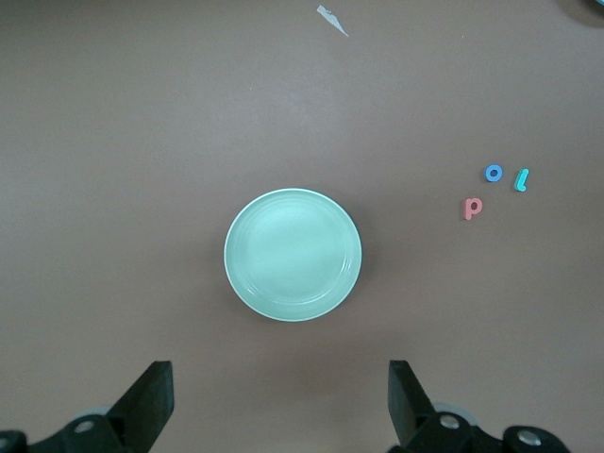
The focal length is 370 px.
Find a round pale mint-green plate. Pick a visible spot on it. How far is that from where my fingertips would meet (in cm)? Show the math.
Where the fingertips would meet: pixel (282, 368), depth ~ 16.4 cm
Round pale mint-green plate: pixel (293, 245), depth ~ 54.6 cm
Forward = object depth - fingertip depth = 54.6 - 16.4 = 38.2 cm
Right of the fingertips ~ -0.7 cm
Down from the fingertips ~ -3.9 cm
Distance = sqrt(forward**2 + right**2 + down**2) = sqrt(38.2**2 + (-0.7)**2 + (-3.9)**2) = 38.4 cm
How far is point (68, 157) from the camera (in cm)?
51.5
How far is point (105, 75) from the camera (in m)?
0.50
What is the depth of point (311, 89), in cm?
51.0
